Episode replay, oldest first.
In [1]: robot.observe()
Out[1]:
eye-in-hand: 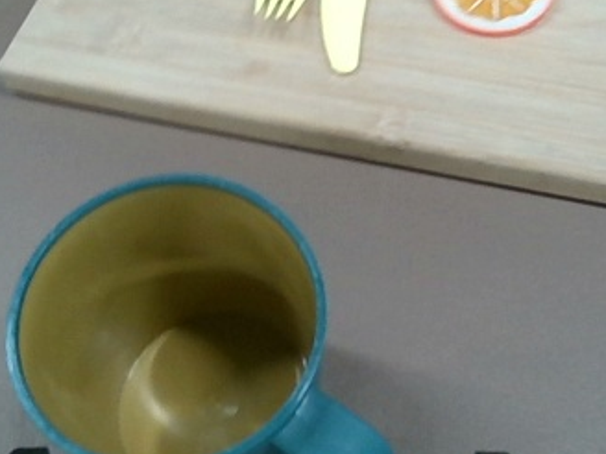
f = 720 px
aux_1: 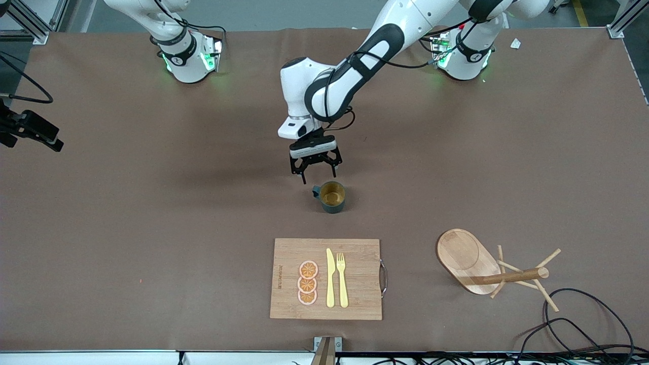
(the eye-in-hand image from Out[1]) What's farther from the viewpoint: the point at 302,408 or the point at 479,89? The point at 479,89.
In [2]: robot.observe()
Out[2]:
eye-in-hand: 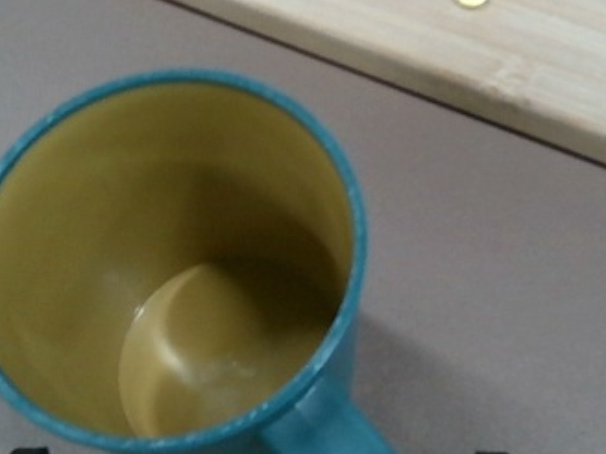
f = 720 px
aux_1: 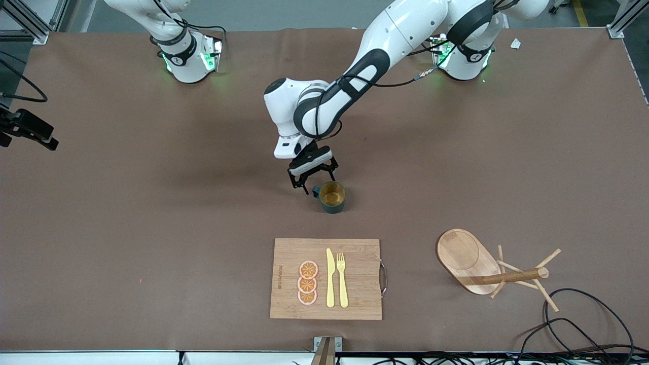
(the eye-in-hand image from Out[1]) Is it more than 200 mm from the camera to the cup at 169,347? Yes.
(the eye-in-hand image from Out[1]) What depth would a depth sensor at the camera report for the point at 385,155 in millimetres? 312 mm.
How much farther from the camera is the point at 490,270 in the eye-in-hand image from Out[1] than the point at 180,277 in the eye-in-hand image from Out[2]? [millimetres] 53 mm.
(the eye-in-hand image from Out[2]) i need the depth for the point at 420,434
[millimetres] 213 mm.
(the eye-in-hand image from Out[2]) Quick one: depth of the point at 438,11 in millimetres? 265 mm.
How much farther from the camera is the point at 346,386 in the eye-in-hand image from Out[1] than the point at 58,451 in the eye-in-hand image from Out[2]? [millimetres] 50 mm.
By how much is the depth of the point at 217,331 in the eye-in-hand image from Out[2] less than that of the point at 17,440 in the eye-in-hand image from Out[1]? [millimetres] 35 mm.
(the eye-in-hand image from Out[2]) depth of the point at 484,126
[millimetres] 261 mm.
